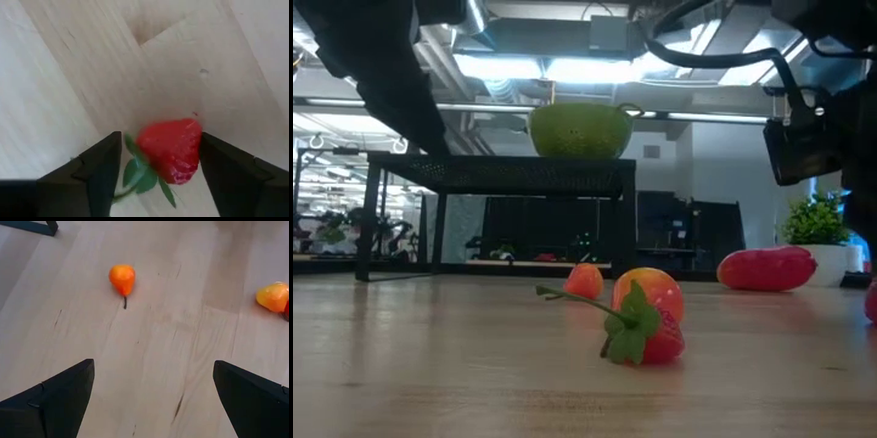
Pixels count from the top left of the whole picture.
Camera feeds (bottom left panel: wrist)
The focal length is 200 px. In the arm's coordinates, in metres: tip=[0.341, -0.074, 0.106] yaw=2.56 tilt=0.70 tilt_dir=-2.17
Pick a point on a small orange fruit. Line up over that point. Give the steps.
Small orange fruit: pixel (122, 277)
Spot straight below the gripper: (143, 387)
Gap right in the picture ≈ -0.024 m
Gap up in the picture ≈ 0.118 m
Picture right, in the arm's axes = (cos(yaw), sin(yaw)) = (cos(2.56), sin(2.56)) = (-0.836, 0.549)
Picture up, in the arm's axes = (-sin(yaw), cos(yaw)) = (-0.549, -0.836)
Move = gap right × picture right + gap up × picture up = -0.024 × (-0.836, 0.549) + 0.118 × (-0.549, -0.836) = (-0.045, -0.112) m
Goal = tip + move = (0.341, -0.074) + (-0.045, -0.112) = (0.296, -0.186) m
Length of the move = √((-0.045)² + (-0.112)²) = 0.121 m
Lined up before the move (within 0.02 m)? 0.121 ≥ 0.02, so no
